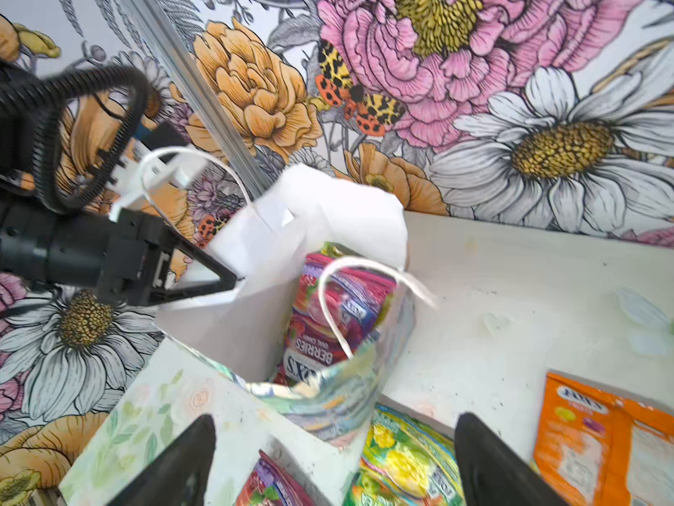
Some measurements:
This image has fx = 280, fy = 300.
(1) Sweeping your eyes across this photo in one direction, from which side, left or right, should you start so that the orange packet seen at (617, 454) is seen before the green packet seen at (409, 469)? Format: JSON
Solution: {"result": "right"}
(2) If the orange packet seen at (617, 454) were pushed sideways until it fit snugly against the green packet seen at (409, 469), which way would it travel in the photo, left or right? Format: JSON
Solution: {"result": "left"}
